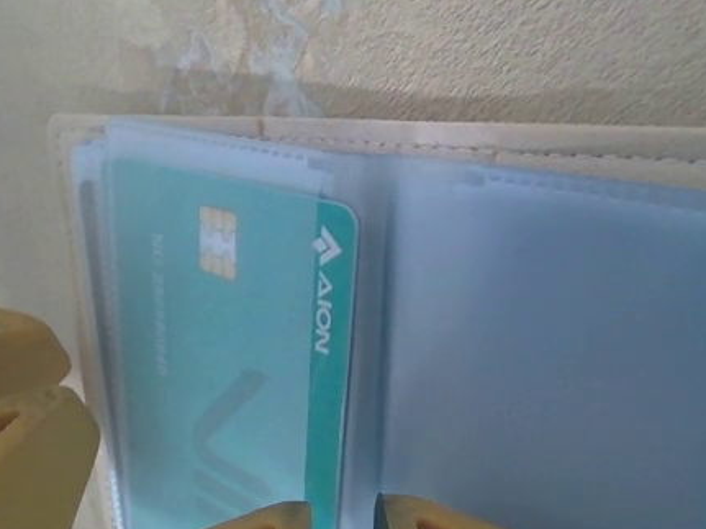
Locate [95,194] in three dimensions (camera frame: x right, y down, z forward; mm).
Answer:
(-49, -13, 124)

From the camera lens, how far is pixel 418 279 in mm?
88

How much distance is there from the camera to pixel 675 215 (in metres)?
0.068

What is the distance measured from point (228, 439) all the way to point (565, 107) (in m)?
0.076

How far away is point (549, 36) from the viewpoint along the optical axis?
3.04 inches

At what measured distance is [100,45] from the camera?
0.134 meters

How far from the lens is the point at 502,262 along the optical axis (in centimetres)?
8.0

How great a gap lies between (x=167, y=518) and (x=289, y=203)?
7.8cm

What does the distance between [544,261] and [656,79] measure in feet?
0.075

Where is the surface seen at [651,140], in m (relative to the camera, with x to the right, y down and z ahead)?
(0.033, -0.014, 0.073)

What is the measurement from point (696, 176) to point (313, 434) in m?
0.063

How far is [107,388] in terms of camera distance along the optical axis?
0.445ft

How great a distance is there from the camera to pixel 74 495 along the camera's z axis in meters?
0.115

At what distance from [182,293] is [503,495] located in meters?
0.062

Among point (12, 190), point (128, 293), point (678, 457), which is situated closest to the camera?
point (678, 457)

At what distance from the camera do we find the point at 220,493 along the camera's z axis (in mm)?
117

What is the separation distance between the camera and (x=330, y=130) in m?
0.101

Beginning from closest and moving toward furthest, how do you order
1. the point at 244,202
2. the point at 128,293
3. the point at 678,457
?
the point at 678,457
the point at 244,202
the point at 128,293

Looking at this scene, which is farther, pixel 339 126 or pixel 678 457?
pixel 339 126

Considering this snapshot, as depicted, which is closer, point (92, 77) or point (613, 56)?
point (613, 56)

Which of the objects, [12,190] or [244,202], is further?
[12,190]

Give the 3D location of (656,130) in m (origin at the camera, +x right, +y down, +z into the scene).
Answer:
(0.033, -0.015, 0.072)
